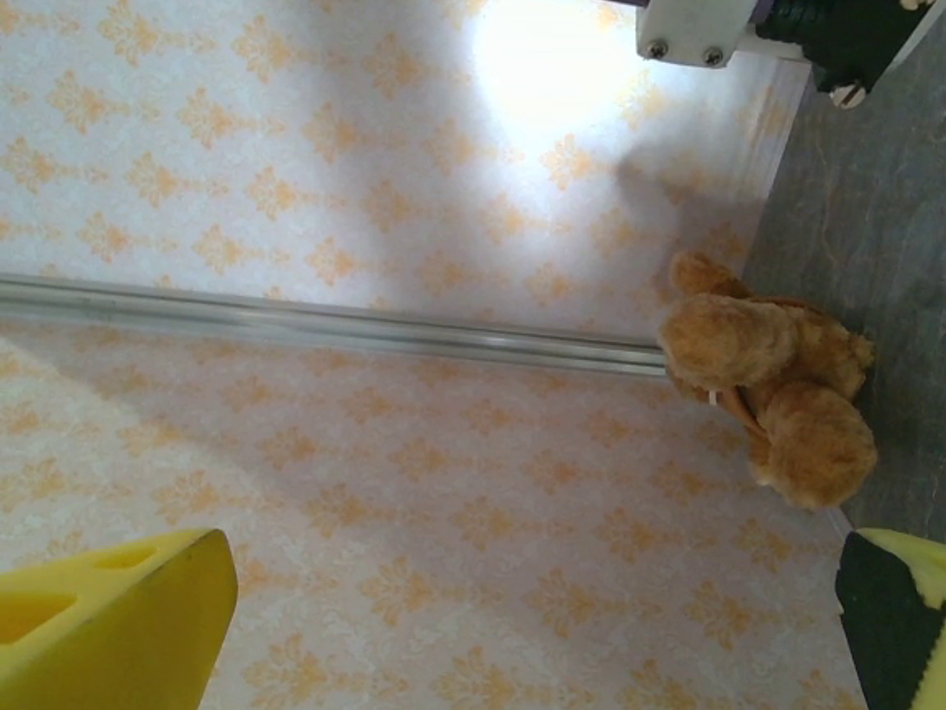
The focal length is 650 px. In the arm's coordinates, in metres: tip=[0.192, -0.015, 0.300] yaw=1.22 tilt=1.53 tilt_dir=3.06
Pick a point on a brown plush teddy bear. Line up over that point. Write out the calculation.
Brown plush teddy bear: at (767, 359)
Where the gripper would land: right of the picture
Error right in the picture: about -0.190 m
Error up in the picture: about 0.260 m
Picture right, in the arm's axes = (cos(yaw), sin(yaw)) = (cos(1.22), sin(1.22)) = (0.344, 0.939)
Picture up, in the arm's axes = (-sin(yaw), cos(yaw)) = (-0.939, 0.344)
Move = error right * picture right + error up * picture up = -0.190 * (0.344, 0.939) + 0.260 * (-0.939, 0.344) = (-0.309, -0.089) m
New position = tip + move = (0.192, -0.015) + (-0.309, -0.089) = (-0.117, -0.104) m
Length of the move = sqrt((-0.309)^2 + (-0.089)^2) = 0.322 m
Lined up before the move (within 0.02 m)? 0.322 >= 0.02, so no
